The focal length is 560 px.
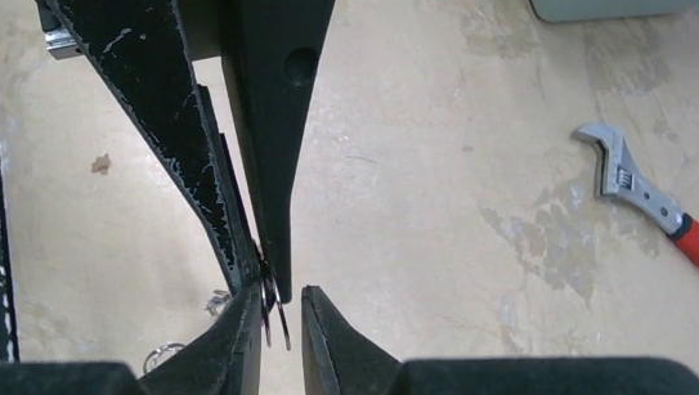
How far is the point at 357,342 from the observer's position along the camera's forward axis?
0.098 metres

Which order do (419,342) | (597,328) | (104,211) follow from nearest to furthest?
1. (104,211)
2. (419,342)
3. (597,328)

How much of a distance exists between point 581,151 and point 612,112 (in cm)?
6.1

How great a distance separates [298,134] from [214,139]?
0.019 meters

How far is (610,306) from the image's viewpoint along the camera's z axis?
49.6 cm

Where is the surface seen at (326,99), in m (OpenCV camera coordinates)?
(-0.021, -0.082, 0.468)

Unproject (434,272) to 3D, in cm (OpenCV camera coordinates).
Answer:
(6.5, 5.8, 45.5)

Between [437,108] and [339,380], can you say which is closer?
[339,380]

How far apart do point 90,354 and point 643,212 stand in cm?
47.8

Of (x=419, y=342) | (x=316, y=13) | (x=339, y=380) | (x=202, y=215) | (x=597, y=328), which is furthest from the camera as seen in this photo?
(x=597, y=328)

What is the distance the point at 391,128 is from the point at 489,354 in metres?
0.196

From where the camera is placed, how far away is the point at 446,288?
1.489ft

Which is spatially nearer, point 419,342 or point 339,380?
point 339,380

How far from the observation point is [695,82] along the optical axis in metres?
0.604

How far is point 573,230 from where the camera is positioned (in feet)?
1.657

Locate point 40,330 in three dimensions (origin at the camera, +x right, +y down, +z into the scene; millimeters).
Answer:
(-207, 89, 356)

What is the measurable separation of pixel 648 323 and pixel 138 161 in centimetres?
44.1

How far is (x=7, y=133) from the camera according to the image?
38.2cm

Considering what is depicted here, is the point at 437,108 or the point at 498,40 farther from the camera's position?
the point at 498,40

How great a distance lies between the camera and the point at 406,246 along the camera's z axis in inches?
17.84

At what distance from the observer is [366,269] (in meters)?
0.437

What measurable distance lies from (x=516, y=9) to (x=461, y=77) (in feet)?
0.351

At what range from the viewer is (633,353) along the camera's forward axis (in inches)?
19.30
